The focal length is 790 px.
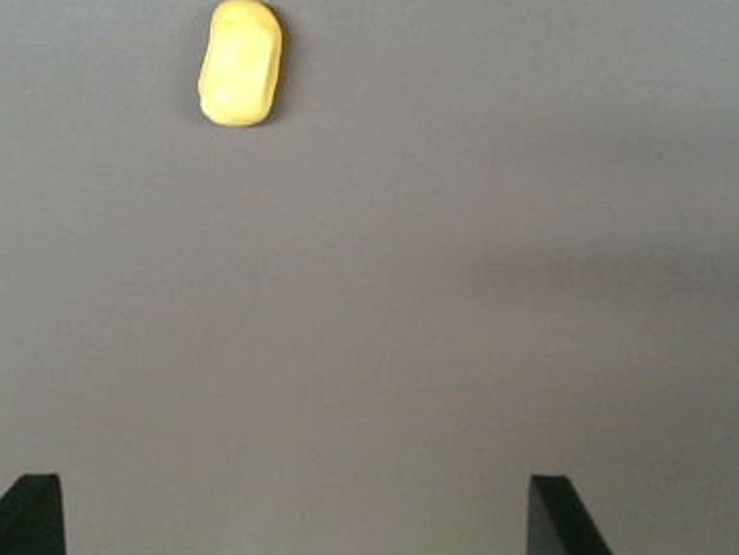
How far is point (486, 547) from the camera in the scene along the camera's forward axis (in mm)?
708

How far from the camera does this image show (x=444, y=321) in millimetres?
646

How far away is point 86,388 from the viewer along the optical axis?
68.0 cm

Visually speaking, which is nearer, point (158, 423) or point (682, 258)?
point (682, 258)

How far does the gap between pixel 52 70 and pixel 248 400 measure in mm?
311

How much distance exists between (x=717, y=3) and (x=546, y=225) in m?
0.20

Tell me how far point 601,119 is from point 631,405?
0.24 metres

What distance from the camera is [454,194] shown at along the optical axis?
0.61 meters

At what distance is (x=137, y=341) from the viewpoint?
664 mm

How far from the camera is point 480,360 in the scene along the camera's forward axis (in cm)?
65.5

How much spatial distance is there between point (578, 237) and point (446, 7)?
0.20 metres

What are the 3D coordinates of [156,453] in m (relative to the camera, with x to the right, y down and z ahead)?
(-0.187, 0.154, 0.697)

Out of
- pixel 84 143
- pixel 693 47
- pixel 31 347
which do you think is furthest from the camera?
pixel 31 347

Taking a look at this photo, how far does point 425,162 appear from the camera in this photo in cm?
60.7

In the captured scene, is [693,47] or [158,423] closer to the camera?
[693,47]

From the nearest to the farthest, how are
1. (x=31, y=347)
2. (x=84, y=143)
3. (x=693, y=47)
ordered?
(x=693, y=47)
(x=84, y=143)
(x=31, y=347)

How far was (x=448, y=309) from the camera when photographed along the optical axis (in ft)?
2.11

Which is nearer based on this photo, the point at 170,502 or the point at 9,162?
the point at 9,162

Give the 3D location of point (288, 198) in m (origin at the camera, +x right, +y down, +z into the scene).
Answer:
(-0.064, -0.062, 0.621)

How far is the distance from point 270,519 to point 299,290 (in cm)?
21.6

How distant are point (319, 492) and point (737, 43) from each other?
49.2 centimetres

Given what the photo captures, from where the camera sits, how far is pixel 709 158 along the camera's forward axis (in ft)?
1.96

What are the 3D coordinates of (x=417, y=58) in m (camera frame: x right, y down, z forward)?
(0.035, -0.164, 0.584)
